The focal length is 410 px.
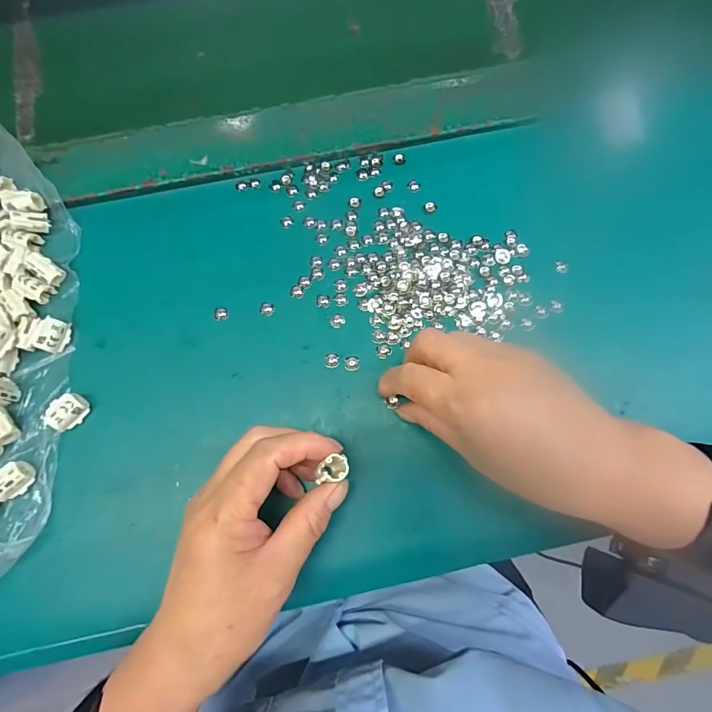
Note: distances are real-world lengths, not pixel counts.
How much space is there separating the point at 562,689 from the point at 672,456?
0.140 m

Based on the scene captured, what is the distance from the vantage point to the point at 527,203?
30.8 cm

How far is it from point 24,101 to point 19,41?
2.41 inches

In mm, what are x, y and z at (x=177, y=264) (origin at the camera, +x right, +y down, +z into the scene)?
(-133, -68, 303)

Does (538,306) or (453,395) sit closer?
(453,395)

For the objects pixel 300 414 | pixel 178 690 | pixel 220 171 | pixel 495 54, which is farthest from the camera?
pixel 495 54

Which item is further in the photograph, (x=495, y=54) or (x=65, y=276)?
(x=495, y=54)

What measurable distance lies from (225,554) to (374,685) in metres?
0.135

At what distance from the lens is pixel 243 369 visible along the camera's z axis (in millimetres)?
281

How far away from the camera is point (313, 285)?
11.68 inches

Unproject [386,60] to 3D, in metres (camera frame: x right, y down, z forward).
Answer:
(0.036, -0.347, 0.478)

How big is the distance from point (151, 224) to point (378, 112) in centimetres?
19.7

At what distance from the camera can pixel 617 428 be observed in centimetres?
20.0

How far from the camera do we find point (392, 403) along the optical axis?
0.889ft

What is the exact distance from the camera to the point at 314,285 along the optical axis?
29.7 cm

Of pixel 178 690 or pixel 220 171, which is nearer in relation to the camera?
pixel 178 690

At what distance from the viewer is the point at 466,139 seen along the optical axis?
322mm

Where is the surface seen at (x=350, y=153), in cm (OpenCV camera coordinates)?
(-0.4, -15.9, 32.1)

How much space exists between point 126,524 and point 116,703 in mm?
98

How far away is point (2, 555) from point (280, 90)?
0.495 meters

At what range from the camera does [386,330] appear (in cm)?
28.6

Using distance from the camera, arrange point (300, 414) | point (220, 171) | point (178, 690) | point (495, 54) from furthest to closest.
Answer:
point (495, 54), point (220, 171), point (300, 414), point (178, 690)

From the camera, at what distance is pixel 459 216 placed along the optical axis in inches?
12.17
